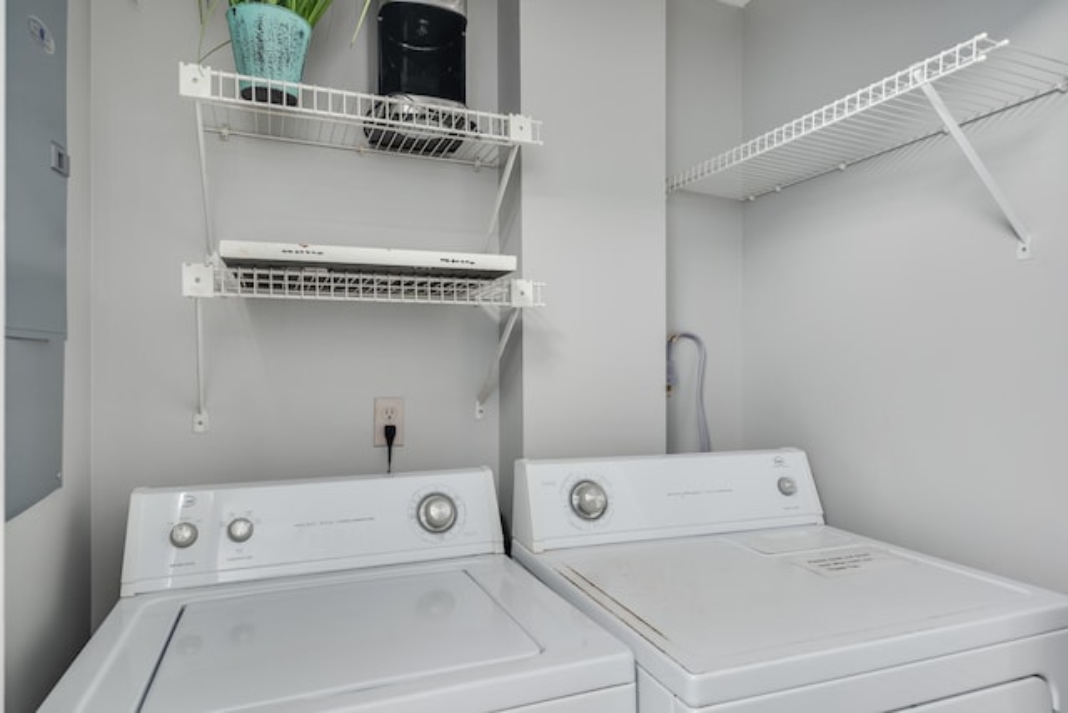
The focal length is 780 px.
Can you tell whether the shelf support rod at (980, 171) is broader than 2.6 centimeters?
Answer:
no
